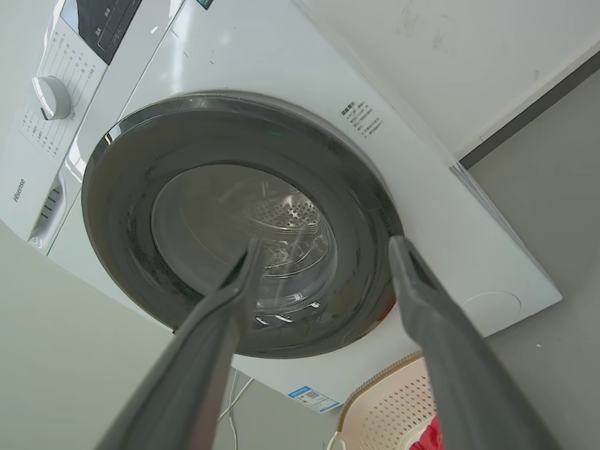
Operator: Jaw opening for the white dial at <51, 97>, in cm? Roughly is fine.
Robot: Best guess: 4 centimeters.
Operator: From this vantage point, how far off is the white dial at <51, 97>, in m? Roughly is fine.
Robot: Depth: 0.40 meters.
